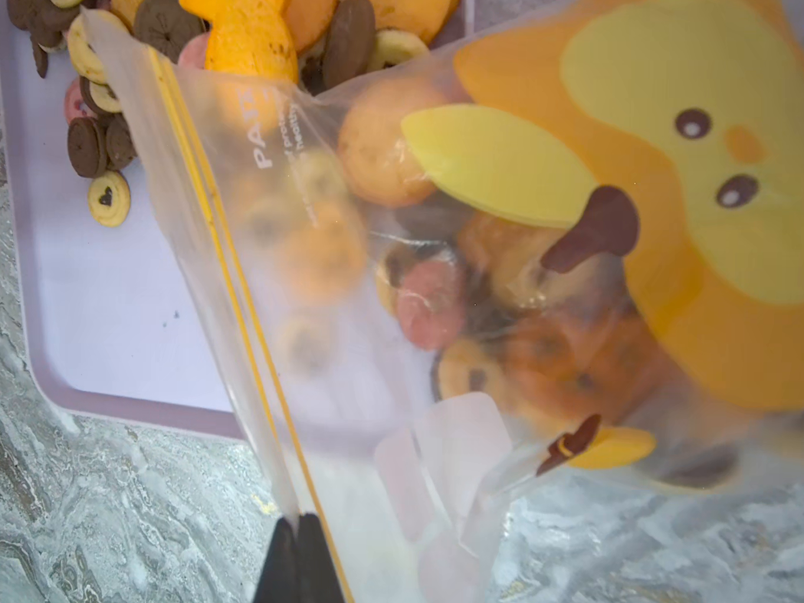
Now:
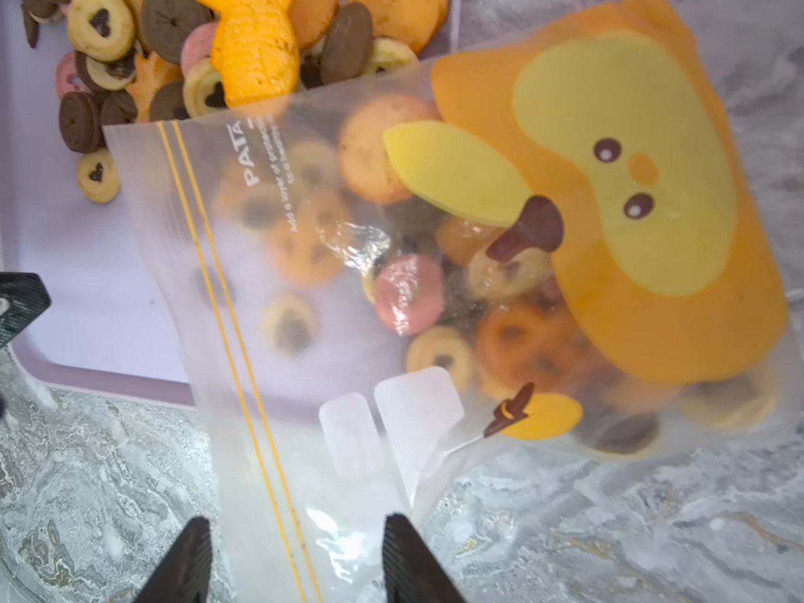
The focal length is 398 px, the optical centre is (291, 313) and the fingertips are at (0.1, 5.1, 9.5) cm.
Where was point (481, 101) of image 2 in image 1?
[521, 79]
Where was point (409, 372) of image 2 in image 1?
[445, 397]
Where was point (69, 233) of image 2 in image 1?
[83, 256]
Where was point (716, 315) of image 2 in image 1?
out of view
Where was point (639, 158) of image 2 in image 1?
[737, 131]
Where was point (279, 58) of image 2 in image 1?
[274, 63]
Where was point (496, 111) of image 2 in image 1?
[543, 89]
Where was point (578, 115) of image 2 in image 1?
[649, 86]
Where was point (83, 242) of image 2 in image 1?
[96, 264]
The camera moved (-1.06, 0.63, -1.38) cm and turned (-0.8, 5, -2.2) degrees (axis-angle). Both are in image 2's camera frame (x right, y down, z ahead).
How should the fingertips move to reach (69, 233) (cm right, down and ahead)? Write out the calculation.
In image 1: (83, 256)
Lens distortion: small
Corrected for the turn = (83, 256) rotated by (0.8, -5, 2.2) degrees = (39, 238)
Disparity in x = 39 - 69 = -30 px
Pixels from centre = 39 - 291 = -252 px
Depth = (focal length * move right - pixels from centre * move ahead) / disparity = (398 * (-1.06) - (-252) * (-1.38)) / (-30) = (-421.88 - 347.76) / (-30) = -769.64 / (-30) = 25.7 cm
Right of the camera ~ -14.4 cm
Down from the camera ~ -4.8 cm
From the fingertips = (right, down, depth) - fingertips = (-14.4, -4.8, 25.7) - (0.1, 5.1, 9.5) = (-14.5, -9.9, 16.2) cm
Between the fingers? no
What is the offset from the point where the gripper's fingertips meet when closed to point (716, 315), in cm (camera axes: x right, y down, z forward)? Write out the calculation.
In image 1: out of view, so can't triangulate
Depth by eye ~ 12.6 cm
Right of the camera = (x - centre x) * depth / focal length = (716 - 291) * 12.6 / 398 = 13.5 cm
Down from the camera = (y - centre y) * depth / focal length = (315 - 313) * 12.6 / 398 = 0.1 cm
From the fingertips = (right, down, depth) - fingertips = (13.5, 0.1, 12.6) - (0.1, 5.1, 9.5) = (13.4, -5.0, 3.1) cm
Between the fingers? no
